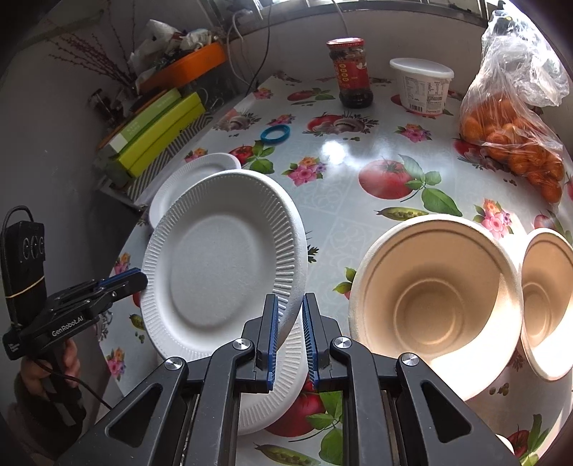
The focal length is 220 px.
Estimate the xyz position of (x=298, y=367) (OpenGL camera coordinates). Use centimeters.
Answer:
(0.9, -9.5, -15.2)

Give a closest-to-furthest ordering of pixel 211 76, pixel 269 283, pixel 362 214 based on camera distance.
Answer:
pixel 269 283, pixel 362 214, pixel 211 76

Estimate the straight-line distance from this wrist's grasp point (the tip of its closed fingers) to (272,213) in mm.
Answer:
65

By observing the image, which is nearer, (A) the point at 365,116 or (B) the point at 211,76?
(A) the point at 365,116

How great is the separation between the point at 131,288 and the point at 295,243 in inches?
6.18

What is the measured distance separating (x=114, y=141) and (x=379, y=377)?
23.76 inches

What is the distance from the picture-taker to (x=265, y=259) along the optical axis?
151 millimetres

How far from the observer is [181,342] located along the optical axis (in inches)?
6.15

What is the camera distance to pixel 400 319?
0.152m

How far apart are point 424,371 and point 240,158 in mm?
369

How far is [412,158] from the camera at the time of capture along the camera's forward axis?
23.8cm

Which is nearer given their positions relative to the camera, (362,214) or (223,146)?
(362,214)

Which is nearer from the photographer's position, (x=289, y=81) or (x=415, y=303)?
(x=415, y=303)

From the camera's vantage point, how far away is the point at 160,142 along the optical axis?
1.435 ft

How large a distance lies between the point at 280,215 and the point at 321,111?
32.8cm

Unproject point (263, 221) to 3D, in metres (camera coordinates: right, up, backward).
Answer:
(-0.016, 0.016, -0.160)

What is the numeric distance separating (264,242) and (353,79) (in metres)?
0.338

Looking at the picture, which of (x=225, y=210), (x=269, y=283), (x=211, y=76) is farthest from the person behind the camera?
(x=211, y=76)

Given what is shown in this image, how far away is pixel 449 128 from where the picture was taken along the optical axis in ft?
0.815

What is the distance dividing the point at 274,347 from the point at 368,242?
0.151 m

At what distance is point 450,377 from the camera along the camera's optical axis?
11.2 centimetres

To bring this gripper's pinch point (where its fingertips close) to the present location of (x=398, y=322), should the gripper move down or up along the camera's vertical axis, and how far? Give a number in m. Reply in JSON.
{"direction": "down", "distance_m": 0.026}

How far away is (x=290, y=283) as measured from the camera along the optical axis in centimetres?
12.9

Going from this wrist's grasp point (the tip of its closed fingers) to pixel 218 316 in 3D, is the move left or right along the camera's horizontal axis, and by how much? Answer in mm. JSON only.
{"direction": "left", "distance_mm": 52}

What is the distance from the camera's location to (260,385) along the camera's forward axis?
2.58 inches

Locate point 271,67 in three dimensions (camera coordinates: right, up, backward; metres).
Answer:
(-0.043, 0.505, -0.482)

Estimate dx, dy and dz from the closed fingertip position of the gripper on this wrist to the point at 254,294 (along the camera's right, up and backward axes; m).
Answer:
(-0.023, 0.002, -0.019)
